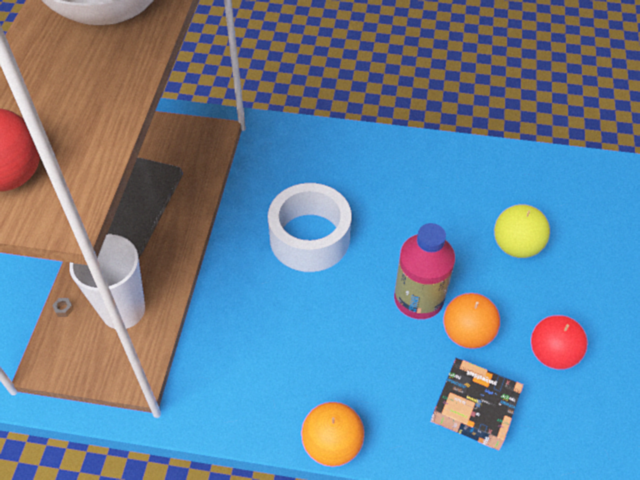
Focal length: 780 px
The z-distance from the camera to the cup located at 115,270 is 89.3cm.
The nut located at 64,311 is at a depth of 90.2cm.
Pixel 463,428 sits 82.9cm from the camera.
From the camera's viewpoint, the closer of the bottle located at 424,272 and the phone located at 144,201 is the bottle.
From the lens, pixel 274,218 is about 95.2cm away.
For pixel 154,368 versus pixel 3,3, closer to the camera is pixel 154,368.
In the depth comparison of pixel 161,119 and pixel 511,15, the closer one is pixel 161,119.
The 3D distance between pixel 274,218 and pixel 161,119 comes to 26.1cm.
